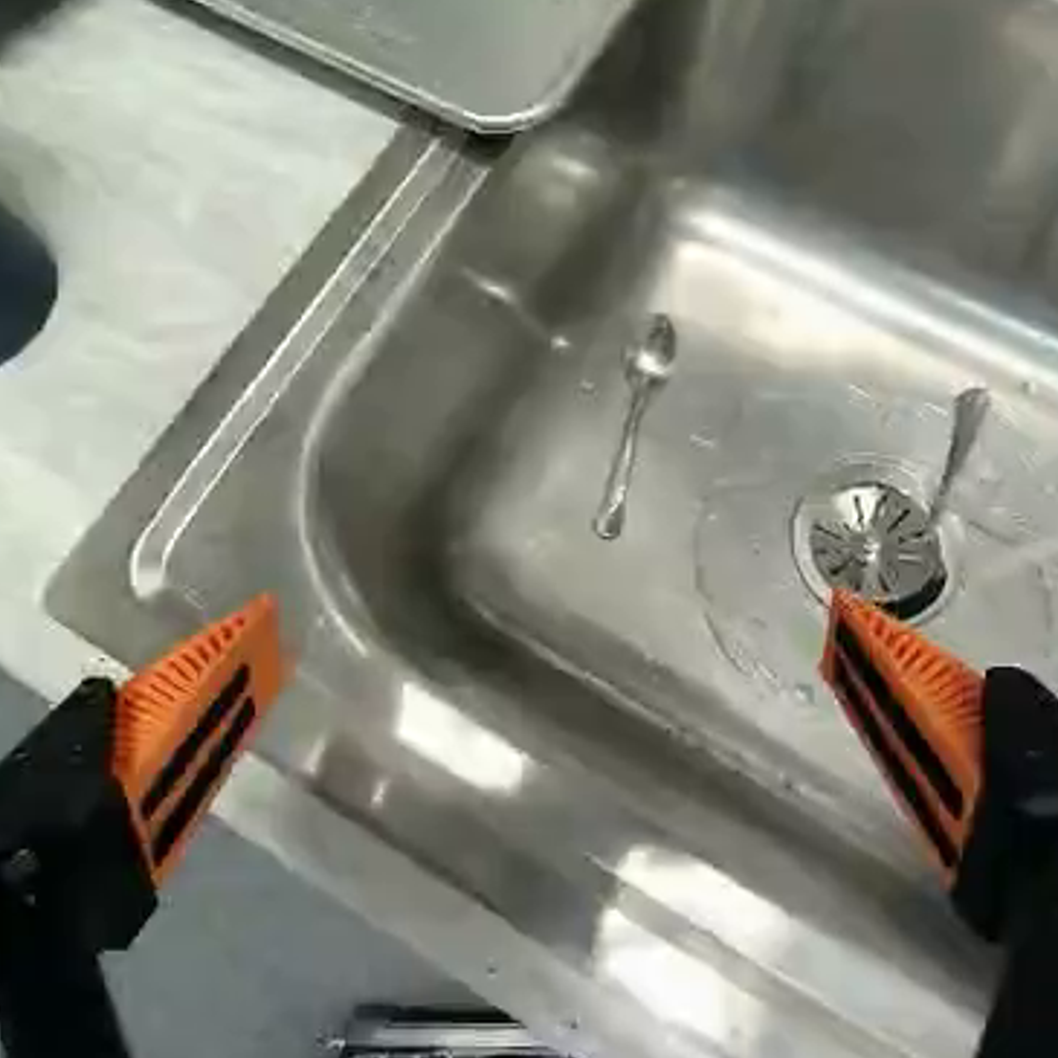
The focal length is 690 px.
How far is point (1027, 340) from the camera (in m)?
0.46
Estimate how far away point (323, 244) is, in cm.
27.9
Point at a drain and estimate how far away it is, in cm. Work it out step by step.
Pixel: (865, 540)
Opposite edges: (795, 549), (940, 549)
Size in pixels = 940 - 795 = 145 px
Actual size ≈ 9.6 cm
Distance from the camera = focal length * actual size / size in pixels = 690 * 9.6 / 145 = 45.7 cm
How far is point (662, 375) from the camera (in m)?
0.48
